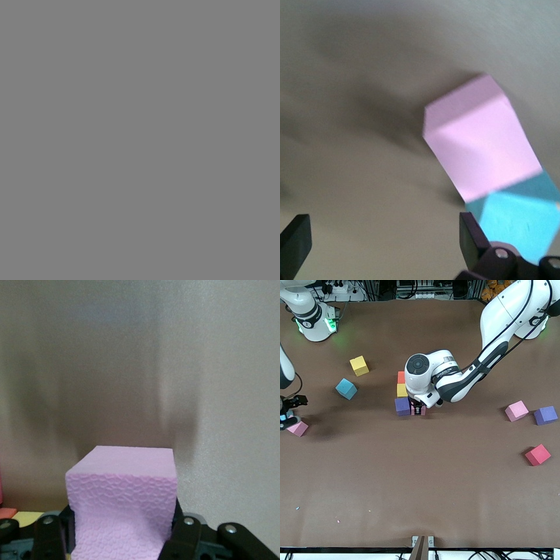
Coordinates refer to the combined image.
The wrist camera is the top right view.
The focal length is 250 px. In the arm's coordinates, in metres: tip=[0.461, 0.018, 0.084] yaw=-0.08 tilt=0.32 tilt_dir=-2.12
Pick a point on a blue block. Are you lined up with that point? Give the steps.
Blue block: pixel (522, 215)
Where the gripper would land: (403, 150)
Error right in the image ≈ 0.098 m
Error up in the image ≈ -0.017 m
Image right, in the arm's axes = (cos(yaw), sin(yaw)) = (cos(-0.08), sin(-0.08)) = (0.997, -0.080)
Image up, in the arm's axes = (-sin(yaw), cos(yaw)) = (0.080, 0.997)
Move = error right · image right + error up · image up = 0.098 · (0.997, -0.080) + (-0.017) · (0.080, 0.997) = (0.096, -0.025) m
New position = tip + move = (0.461, 0.018) + (0.096, -0.025) = (0.557, -0.007) m
Length of the move = √(0.096² + (-0.025)²) = 0.099 m
Lined up (within 0.02 m)? 0.099 ≥ 0.02, so no
